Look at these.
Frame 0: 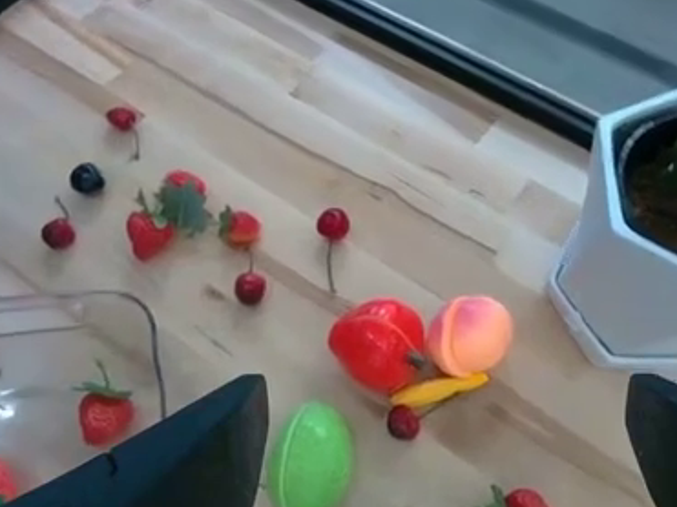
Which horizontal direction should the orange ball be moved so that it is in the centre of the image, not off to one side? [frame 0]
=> left
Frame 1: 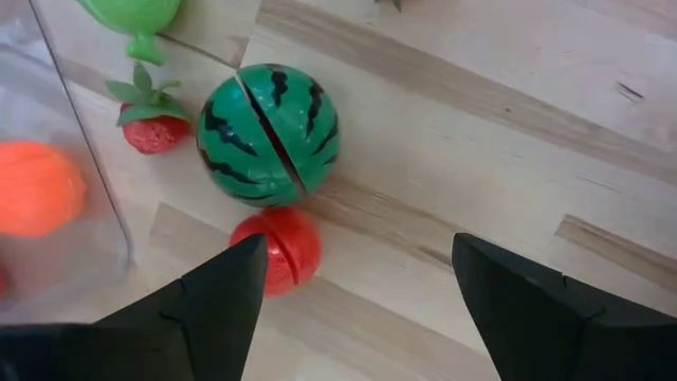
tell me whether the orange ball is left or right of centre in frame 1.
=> left
